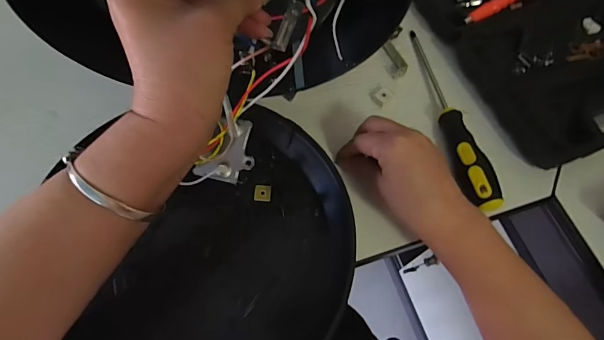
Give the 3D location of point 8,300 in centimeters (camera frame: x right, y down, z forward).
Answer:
(-14.8, 6.6, 18.6)

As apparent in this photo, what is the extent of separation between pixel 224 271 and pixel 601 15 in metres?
0.507

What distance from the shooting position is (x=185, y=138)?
0.201m

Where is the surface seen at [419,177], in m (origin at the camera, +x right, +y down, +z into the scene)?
(0.088, 0.006, 0.277)

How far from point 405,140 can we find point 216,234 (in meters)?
0.177

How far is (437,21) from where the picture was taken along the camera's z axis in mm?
434

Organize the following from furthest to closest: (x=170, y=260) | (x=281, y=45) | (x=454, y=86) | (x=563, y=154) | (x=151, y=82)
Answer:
(x=454, y=86) > (x=563, y=154) > (x=170, y=260) > (x=281, y=45) > (x=151, y=82)

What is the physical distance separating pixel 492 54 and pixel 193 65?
1.108 ft

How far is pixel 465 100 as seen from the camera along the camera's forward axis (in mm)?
393

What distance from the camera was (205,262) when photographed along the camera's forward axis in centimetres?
31.1

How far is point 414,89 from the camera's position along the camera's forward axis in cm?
39.9

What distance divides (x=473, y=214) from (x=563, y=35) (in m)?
0.287

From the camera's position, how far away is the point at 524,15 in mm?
419

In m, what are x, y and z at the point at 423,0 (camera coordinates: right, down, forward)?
(0.148, -0.206, 0.446)

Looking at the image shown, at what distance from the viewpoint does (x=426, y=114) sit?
38.7 centimetres

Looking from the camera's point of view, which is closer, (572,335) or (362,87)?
(572,335)

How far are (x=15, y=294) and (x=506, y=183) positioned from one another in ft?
1.284

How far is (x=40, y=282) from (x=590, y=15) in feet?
1.899

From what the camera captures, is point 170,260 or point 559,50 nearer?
point 170,260

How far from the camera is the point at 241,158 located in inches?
13.47

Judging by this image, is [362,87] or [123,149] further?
[362,87]

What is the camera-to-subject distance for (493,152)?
0.366 metres

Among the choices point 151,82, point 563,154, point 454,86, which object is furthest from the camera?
point 454,86
